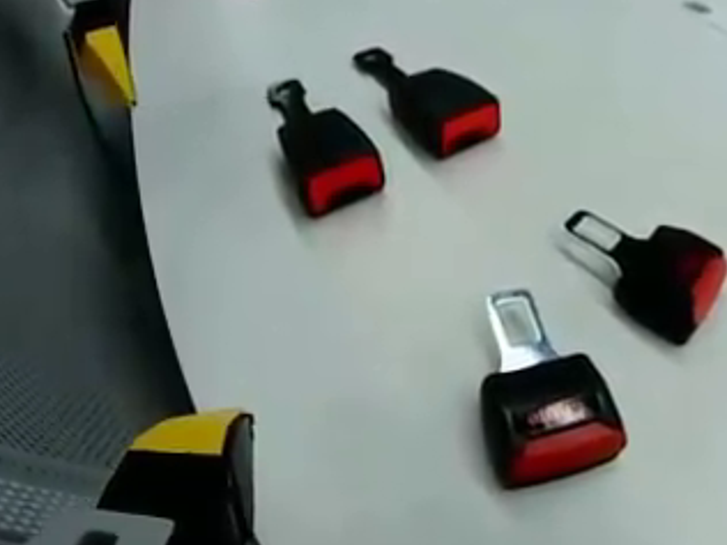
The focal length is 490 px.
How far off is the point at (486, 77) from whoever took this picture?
approx. 35.6 centimeters
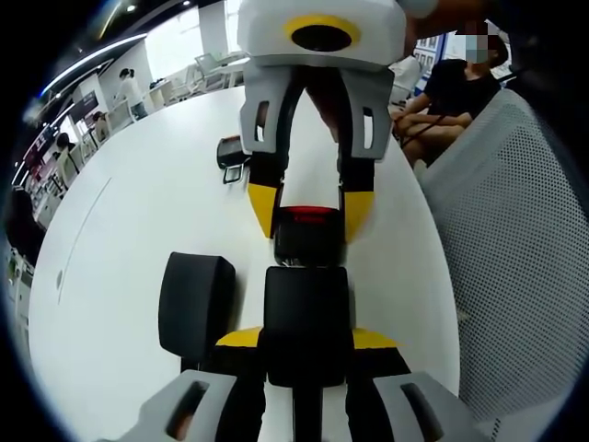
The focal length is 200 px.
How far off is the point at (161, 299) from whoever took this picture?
approx. 10.7 centimeters
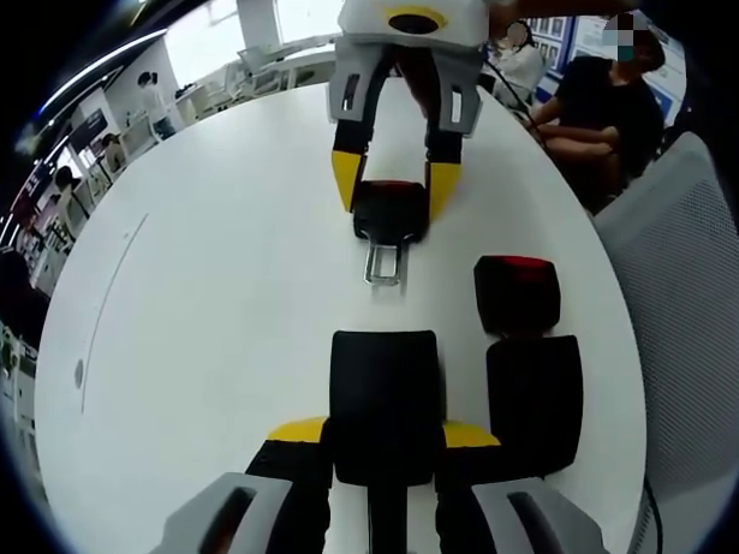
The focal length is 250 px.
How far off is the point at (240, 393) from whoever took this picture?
approx. 13.3 centimeters
